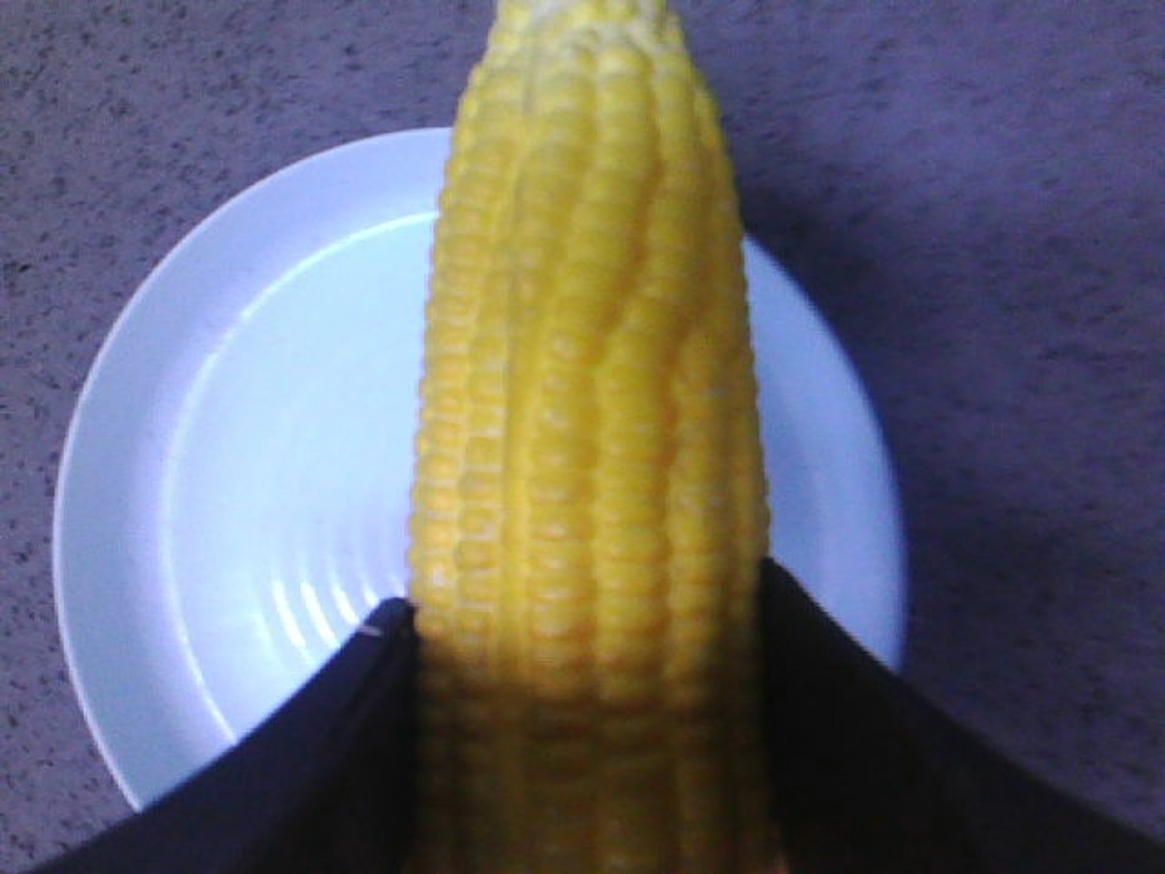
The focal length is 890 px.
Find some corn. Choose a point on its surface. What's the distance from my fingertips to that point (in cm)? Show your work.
Where the fingertips would meet: pixel (599, 661), depth ≈ 11.7 cm
Corn: pixel (592, 518), depth ≈ 9.1 cm
Forward = object depth - fingertip depth = 9.1 - 11.7 = -2.6 cm
Right of the fingertips ≈ -0.1 cm
Down from the fingertips ≈ -2.2 cm
Straight-line distance = √(forward² + right² + down²) = √((-2.6)² + (-0.1)² + (-2.2)²) = 3.4 cm
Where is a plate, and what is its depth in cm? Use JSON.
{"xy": [237, 465], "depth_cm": 21.7}
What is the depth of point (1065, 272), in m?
0.204
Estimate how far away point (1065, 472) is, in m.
0.200
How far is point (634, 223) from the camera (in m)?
0.097
